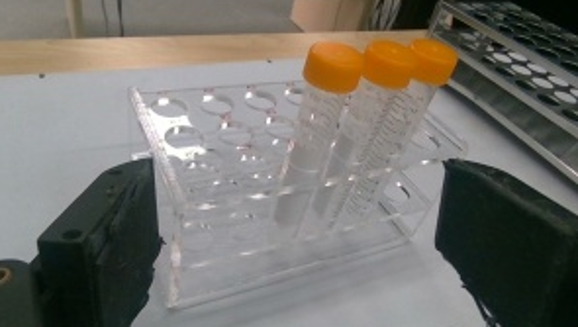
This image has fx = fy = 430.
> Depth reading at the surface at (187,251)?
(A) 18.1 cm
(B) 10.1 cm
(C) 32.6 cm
A
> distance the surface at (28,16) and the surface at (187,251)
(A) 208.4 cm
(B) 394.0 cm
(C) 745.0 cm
A
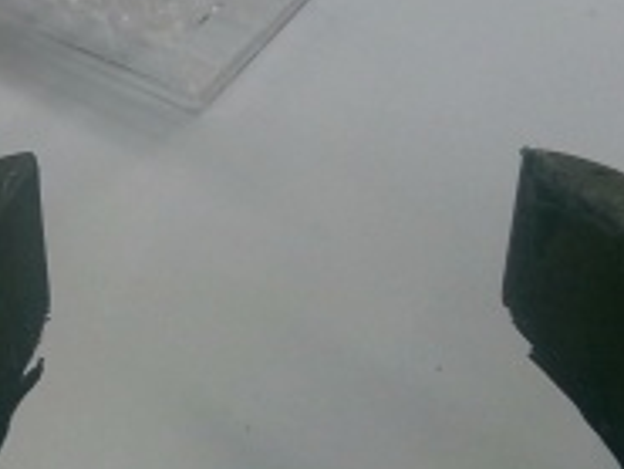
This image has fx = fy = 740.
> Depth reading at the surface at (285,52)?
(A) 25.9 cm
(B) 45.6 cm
A
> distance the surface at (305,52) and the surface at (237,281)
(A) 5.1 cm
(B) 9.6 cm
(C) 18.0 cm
B
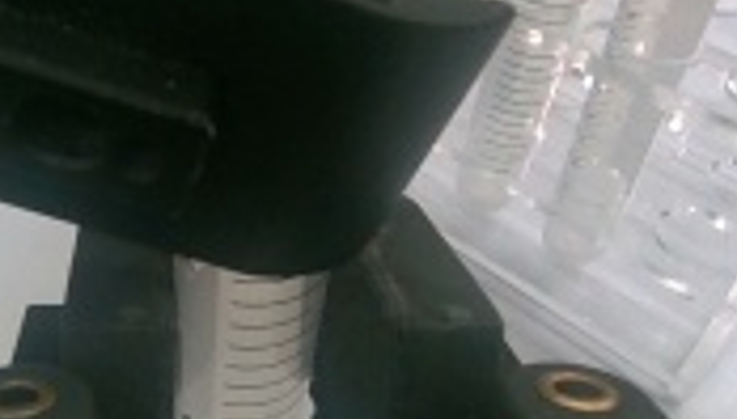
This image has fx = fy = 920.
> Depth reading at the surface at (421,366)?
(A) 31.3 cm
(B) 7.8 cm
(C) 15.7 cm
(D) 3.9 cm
B
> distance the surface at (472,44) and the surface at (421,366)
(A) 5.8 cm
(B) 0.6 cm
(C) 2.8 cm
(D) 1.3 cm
C
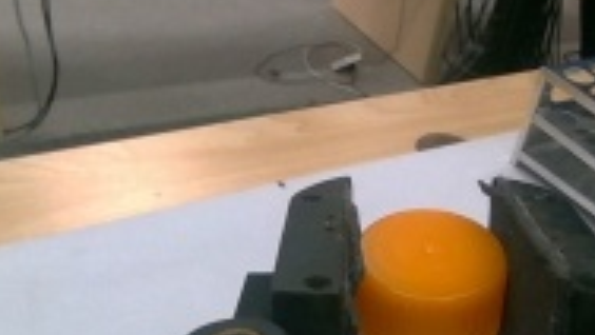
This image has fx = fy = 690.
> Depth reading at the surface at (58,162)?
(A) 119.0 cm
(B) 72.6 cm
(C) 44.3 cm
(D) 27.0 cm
C
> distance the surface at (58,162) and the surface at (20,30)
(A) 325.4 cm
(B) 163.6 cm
B
